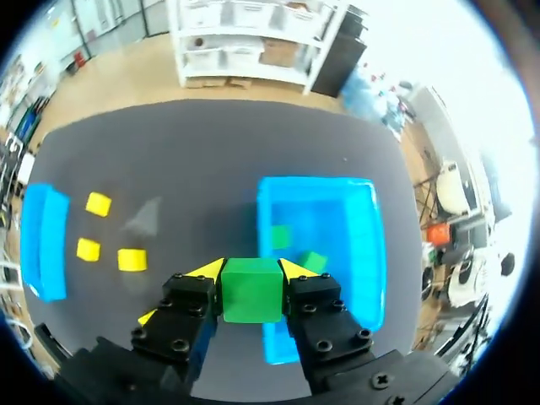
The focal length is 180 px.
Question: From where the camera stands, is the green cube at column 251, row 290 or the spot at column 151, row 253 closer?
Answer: the green cube at column 251, row 290

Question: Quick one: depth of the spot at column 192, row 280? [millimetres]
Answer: 86 millimetres

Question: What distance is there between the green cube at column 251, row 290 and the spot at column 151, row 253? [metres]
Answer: 0.205 metres

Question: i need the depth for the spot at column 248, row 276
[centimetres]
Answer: 9.5 centimetres

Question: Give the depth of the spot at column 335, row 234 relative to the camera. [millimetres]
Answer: 259 millimetres

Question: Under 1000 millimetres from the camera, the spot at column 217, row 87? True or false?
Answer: false

